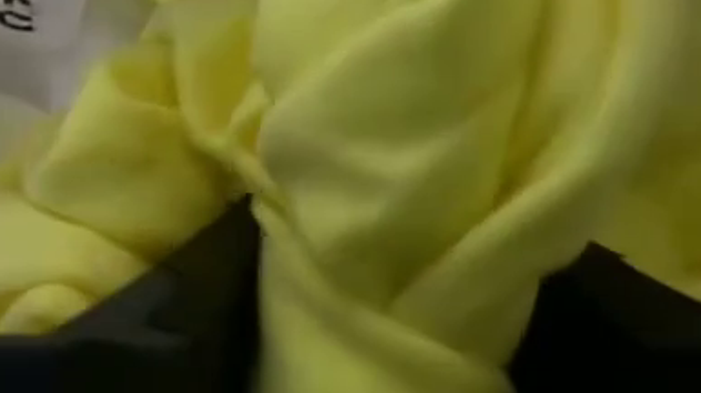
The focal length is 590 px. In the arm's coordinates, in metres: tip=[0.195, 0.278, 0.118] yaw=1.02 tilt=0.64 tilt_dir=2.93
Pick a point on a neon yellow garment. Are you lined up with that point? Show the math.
Neon yellow garment: pixel (467, 97)
Spot straight below the gripper: (377, 221)
Error right in the picture ≈ 0.017 m
Error up in the picture ≈ 0.011 m
Picture right, in the arm's axes = (cos(yaw), sin(yaw)) = (cos(1.02), sin(1.02)) = (0.523, 0.852)
Picture up, in the arm's axes = (-sin(yaw), cos(yaw)) = (-0.852, 0.523)
Move = error right * picture right + error up * picture up = 0.017 * (0.523, 0.852) + 0.011 * (-0.852, 0.523) = (0.000, 0.020) m
New position = tip + move = (0.195, 0.278) + (0.000, 0.020) = (0.195, 0.298) m
Length of the move = sqrt(0.000^2 + 0.020^2) = 0.02000 m
Lined up (within 0.02 m)? 0.02000 >= 0.02, so no
